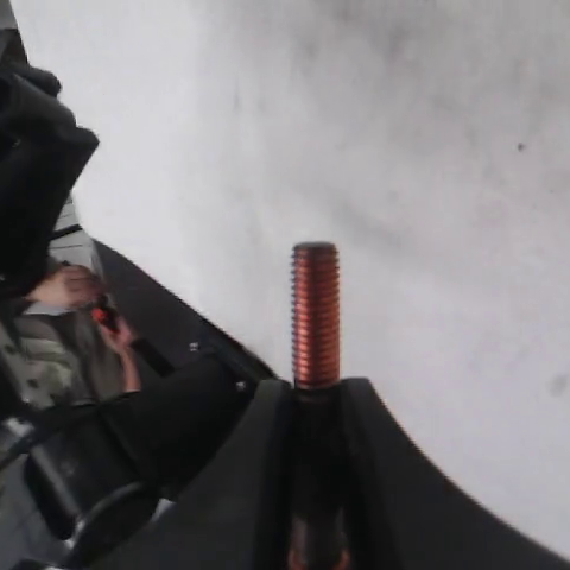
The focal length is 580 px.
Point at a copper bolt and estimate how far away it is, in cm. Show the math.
Pixel: (314, 311)
Opposite edges: (314, 242), (317, 388)
Size in pixels = sqrt((317 - 314)^2 + (388 - 242)^2) = 146 px
Real size: about 2.7 cm
Distance from the camera = focal length * real size / size in pixels = 580 * 2.7 / 146 = 10.7 cm
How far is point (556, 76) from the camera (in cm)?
17.9
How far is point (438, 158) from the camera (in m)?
0.227
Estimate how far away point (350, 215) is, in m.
0.284
